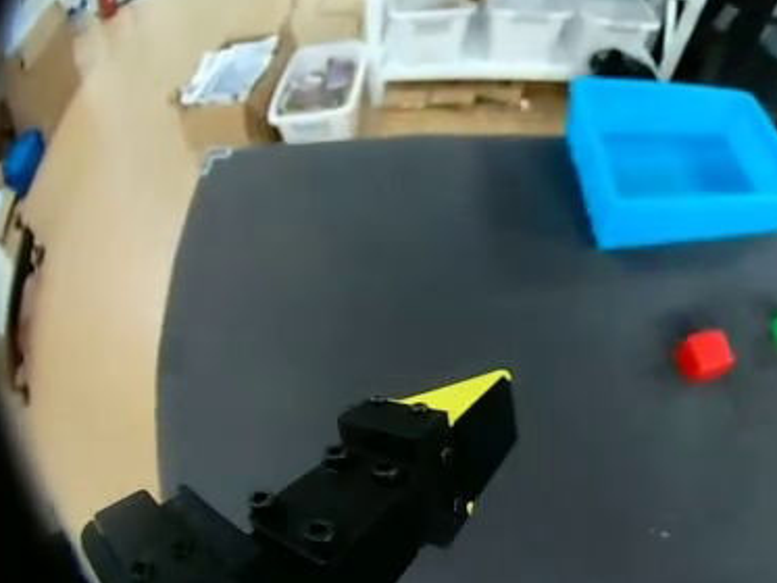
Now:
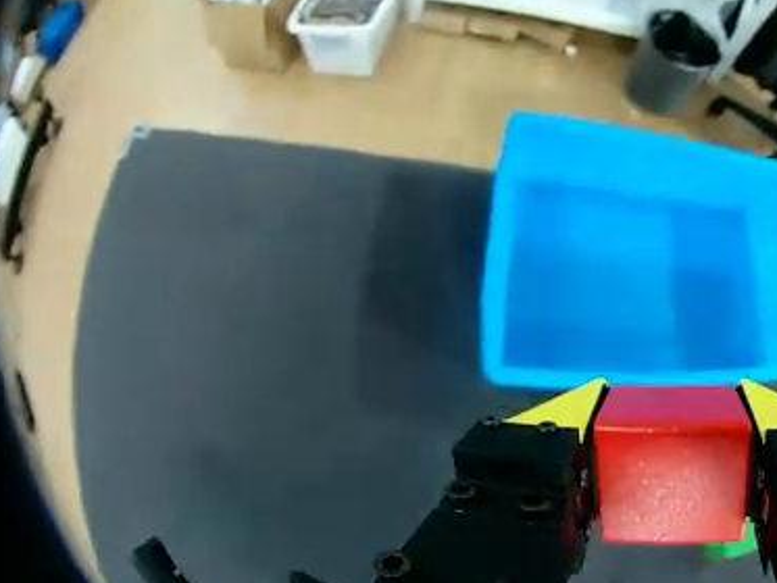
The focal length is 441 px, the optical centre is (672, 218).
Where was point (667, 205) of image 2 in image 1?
[673, 140]
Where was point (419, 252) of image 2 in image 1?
[520, 185]
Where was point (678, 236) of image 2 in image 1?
[686, 157]
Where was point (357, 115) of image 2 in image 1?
hidden
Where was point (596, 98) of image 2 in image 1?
hidden
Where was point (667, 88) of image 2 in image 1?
hidden
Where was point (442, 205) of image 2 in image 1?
[526, 157]
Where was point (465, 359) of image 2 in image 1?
[574, 242]
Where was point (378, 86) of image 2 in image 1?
hidden
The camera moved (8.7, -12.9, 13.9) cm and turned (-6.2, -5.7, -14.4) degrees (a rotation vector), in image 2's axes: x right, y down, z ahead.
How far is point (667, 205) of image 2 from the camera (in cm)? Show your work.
Same point in image 1: (673, 140)
Lens distortion: small
Without the rotation = (673, 140) rotated by (6.2, 5.7, 14.4) degrees = (743, 98)
Parallax in y = 98 - 205 = -107 px
Pixels from centre = 98 - 218 = -120 px
Depth = (focal length * move down - pixels from centre * move ahead) / parallax = (441 * (-12.9) - (-120) * 13.9) / (-107) = (-5688.9 - (-1668)) / (-107) = -4020.9 / (-107) = 37.6 cm
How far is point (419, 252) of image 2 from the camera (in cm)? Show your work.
Same point in image 1: (520, 185)
Lens distortion: too large to triangulate
Depth by eye: about 26.7 cm
